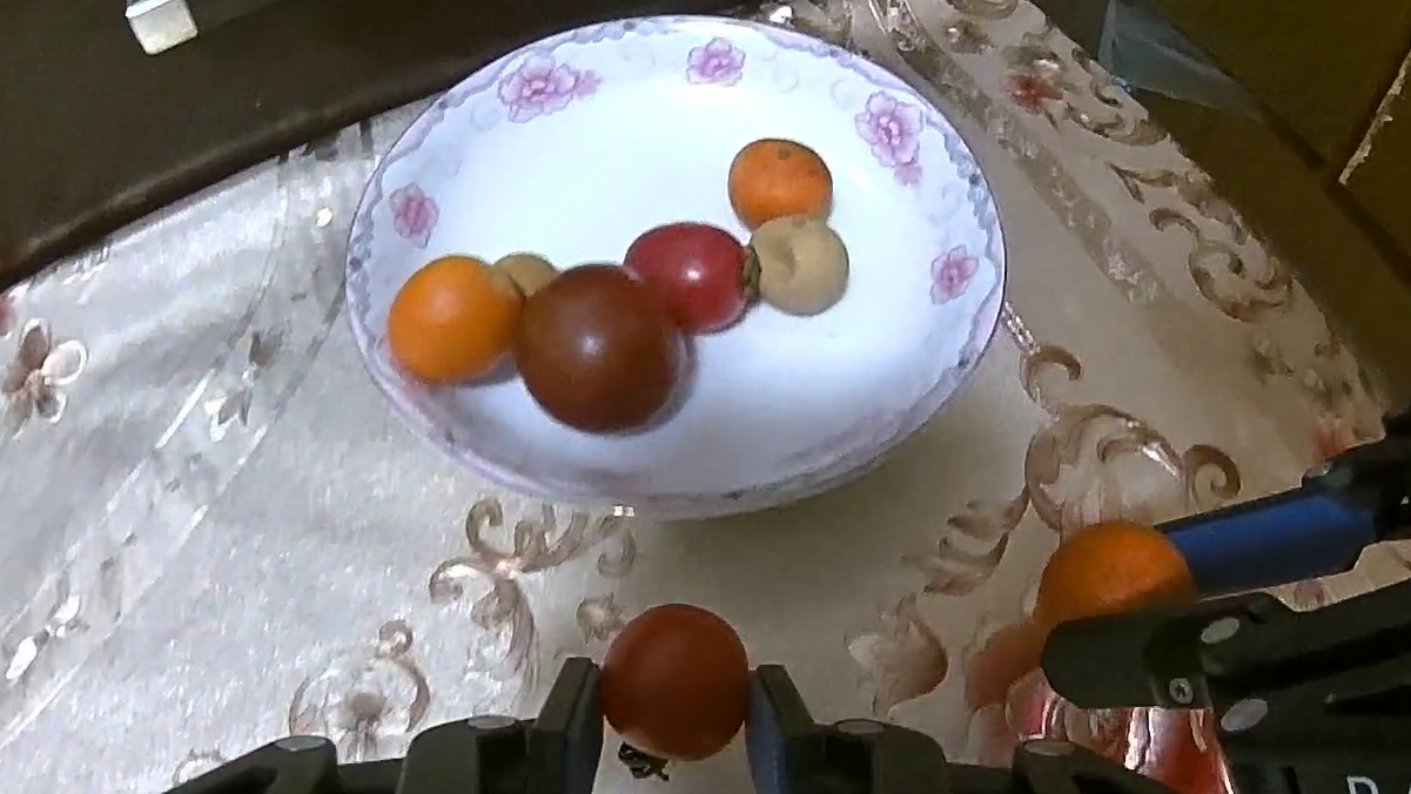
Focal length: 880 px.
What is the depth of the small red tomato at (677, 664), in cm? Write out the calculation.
True size ≈ 2.6 cm
Opposite edges: (665, 759), (686, 605)
Size in the image = √((686 − 665)² + (759 − 605)²) = 155 px
Distance from the camera = focal length × true size / size in the image = 880 × 2.6 / 155 = 14.8 cm
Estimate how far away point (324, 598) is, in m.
0.216
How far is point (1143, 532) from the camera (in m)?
0.160
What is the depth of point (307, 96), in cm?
26.5
